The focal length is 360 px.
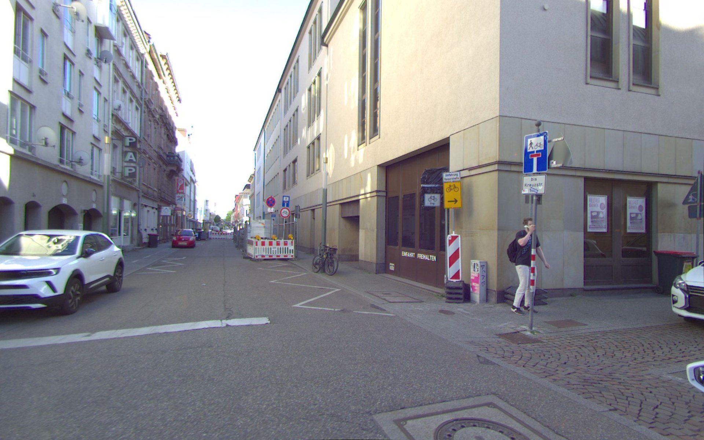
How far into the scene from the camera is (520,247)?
272 inches

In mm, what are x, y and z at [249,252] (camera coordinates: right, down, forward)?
(-5780, 1603, 19898)

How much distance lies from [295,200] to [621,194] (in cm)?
2340

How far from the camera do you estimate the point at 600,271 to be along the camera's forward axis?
351 inches

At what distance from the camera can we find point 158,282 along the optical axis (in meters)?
10.5

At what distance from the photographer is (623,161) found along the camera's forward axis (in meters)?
9.04

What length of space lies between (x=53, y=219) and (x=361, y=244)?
41.3 ft

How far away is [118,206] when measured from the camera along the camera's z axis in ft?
71.5

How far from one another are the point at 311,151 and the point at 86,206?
42.6 feet

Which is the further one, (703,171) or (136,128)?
(136,128)

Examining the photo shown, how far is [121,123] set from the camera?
21.7m

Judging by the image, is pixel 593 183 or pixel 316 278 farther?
pixel 316 278

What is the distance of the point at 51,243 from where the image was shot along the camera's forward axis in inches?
347

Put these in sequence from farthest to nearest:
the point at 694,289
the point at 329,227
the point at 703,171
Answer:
1. the point at 329,227
2. the point at 703,171
3. the point at 694,289

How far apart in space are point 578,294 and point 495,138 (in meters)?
3.97

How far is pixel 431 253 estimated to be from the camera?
436 inches

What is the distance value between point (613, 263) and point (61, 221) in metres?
19.9

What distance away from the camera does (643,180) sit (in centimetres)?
934

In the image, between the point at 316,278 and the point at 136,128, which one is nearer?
the point at 316,278

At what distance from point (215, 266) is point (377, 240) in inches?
264

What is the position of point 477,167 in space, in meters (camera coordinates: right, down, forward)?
(2.86, -1.24, 8.39)

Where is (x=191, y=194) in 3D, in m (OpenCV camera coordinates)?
(-32.64, -5.44, 72.07)

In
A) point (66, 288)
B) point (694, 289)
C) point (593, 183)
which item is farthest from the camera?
point (593, 183)
